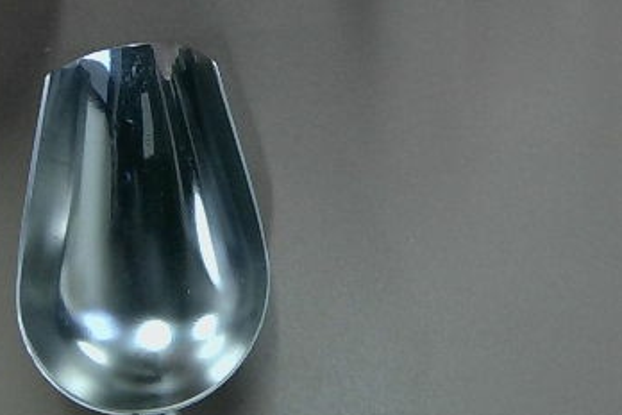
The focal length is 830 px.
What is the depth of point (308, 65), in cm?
36.3
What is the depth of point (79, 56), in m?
0.361
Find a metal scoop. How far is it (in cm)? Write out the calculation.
Position in the image: (142, 274)
Edges: (18, 300), (267, 300)
Span in the image = 267 - 18 = 249 px
Actual span ≈ 9.7 cm
Distance from the camera = focal length · actual span / span in the image = 830 · 9.7 / 249 = 32.3 cm
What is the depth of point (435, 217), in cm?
36.5
